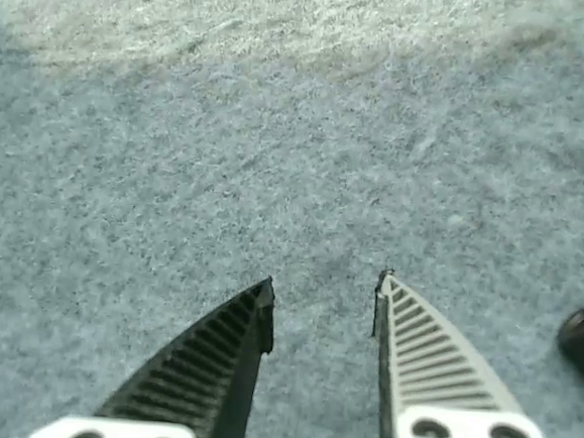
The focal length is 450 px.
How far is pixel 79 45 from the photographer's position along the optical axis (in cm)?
17.5

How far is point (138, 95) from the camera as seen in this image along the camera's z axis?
0.551 feet

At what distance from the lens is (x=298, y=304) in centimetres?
14.7

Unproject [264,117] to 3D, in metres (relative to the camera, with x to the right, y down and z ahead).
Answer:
(-0.009, -0.035, 0.158)

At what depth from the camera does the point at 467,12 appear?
15.1 cm

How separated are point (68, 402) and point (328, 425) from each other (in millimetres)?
89

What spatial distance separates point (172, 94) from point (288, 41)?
0.149 feet

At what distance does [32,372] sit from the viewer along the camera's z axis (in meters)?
0.161

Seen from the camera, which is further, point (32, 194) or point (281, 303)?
point (32, 194)

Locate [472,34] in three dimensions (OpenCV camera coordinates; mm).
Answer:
(59, -60, 149)

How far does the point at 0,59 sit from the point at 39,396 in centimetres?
12.9

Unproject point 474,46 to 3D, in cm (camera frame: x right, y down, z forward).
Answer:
(6.0, -5.6, 14.9)

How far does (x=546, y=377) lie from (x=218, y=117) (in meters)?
0.133

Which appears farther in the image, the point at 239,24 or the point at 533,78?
the point at 239,24

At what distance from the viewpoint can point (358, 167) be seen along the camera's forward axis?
150mm

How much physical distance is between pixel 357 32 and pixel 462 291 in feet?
0.304

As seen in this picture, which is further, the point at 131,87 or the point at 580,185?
the point at 131,87

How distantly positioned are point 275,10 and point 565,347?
0.469ft

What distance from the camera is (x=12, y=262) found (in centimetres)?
16.7

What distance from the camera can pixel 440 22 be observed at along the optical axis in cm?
15.2

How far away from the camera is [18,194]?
17.1 cm
